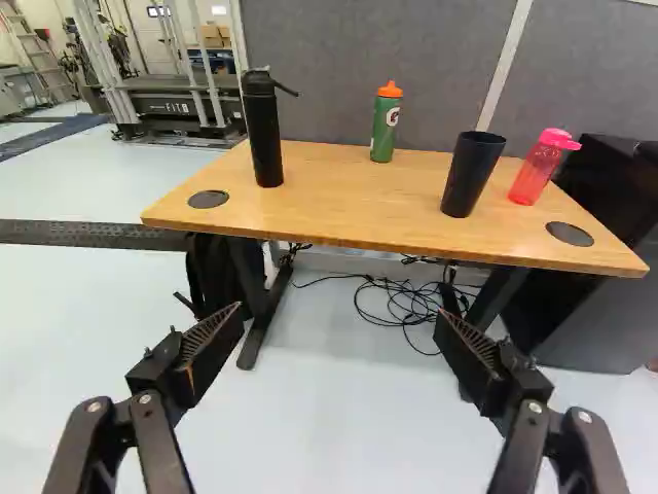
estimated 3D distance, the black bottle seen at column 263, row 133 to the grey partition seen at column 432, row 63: 62.2 cm
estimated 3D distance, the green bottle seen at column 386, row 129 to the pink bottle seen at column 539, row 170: 41.6 cm
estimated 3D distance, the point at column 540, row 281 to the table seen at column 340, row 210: 88.5 cm
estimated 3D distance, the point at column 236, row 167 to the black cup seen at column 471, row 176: 64.1 cm
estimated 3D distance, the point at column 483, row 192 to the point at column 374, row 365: 76.1 cm
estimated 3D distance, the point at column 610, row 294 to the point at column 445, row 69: 86.2 cm
